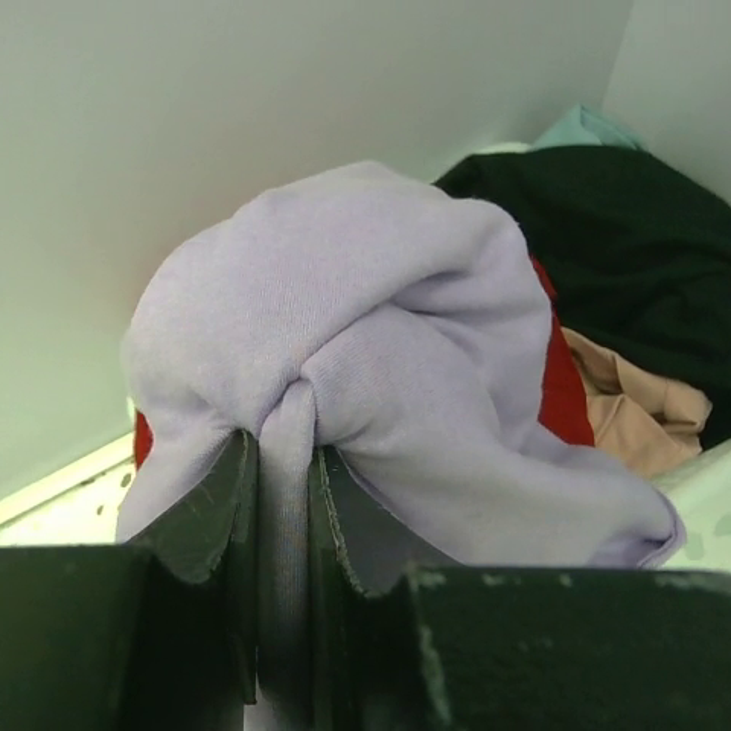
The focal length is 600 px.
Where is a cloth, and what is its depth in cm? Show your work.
Position in the image: (654, 267)
Opposite edges: (574, 328), (688, 180)
Apparent size = sqrt((688 - 574)^2 + (328 - 180)^2) = 187 px
Physical size: about 11.1 cm
Depth = focal length * physical size / apparent size = 600 * 11.1 / 187 = 35.6 cm
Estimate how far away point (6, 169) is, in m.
0.289
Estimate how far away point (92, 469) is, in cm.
52.4
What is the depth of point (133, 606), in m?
0.036
